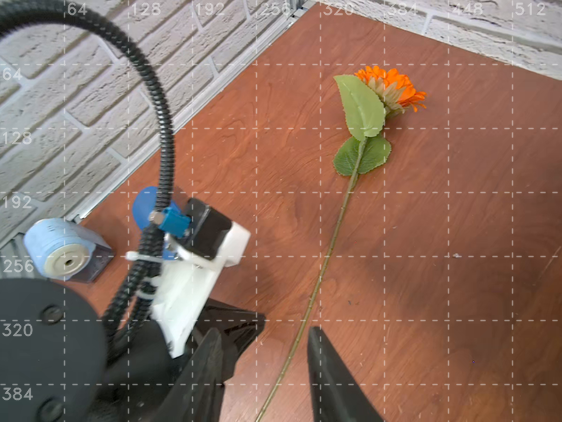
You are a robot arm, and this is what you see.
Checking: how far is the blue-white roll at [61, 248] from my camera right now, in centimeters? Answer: Looks like 27.8 centimeters.
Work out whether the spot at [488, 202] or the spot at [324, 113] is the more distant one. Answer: the spot at [324, 113]
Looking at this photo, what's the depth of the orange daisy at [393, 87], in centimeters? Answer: I'd say 32.3 centimeters.
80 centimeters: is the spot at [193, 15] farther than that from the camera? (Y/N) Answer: N
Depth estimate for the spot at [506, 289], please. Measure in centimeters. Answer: The spot at [506, 289] sits about 26.8 centimeters away.
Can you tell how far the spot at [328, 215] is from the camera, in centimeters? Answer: Maybe 32.7 centimeters.
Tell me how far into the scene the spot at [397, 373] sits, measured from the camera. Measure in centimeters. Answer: Approximately 25.3 centimeters.
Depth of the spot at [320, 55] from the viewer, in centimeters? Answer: About 44.8 centimeters.
